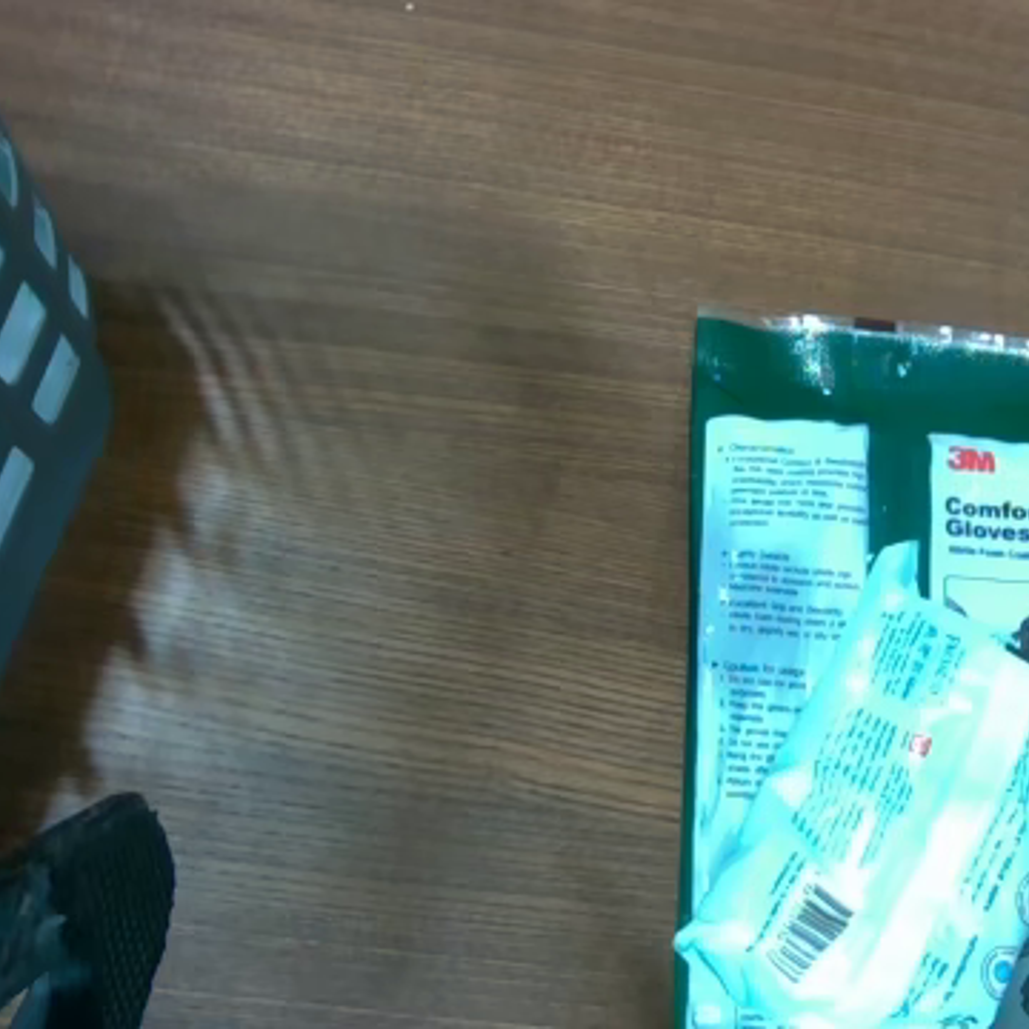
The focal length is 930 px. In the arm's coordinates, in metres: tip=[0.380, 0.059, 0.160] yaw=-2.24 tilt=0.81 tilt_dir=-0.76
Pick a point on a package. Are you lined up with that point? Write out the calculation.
Package: at (884, 873)
Spot straight below the gripper: (588, 852)
Gap right in the picture ≈ 0.071 m
Gap up in the picture ≈ -0.005 m
Picture right, in the arm's axes = (cos(yaw), sin(yaw)) = (cos(-2.24), sin(-2.24)) = (-0.620, -0.784)
Picture up, in the arm's axes = (-sin(yaw), cos(yaw)) = (0.784, -0.620)
Move = gap right × picture right + gap up × picture up = 0.071 × (-0.620, -0.784) + (-0.005) × (0.784, -0.620) = (-0.048, -0.053) m
New position = tip + move = (0.380, 0.059) + (-0.048, -0.053) = (0.332, 0.006) m
Distance to move = √((-0.048)² + (-0.053)²) = 0.072 m
Lined up (within 0.02 m)? 0.072 ≥ 0.02, so no
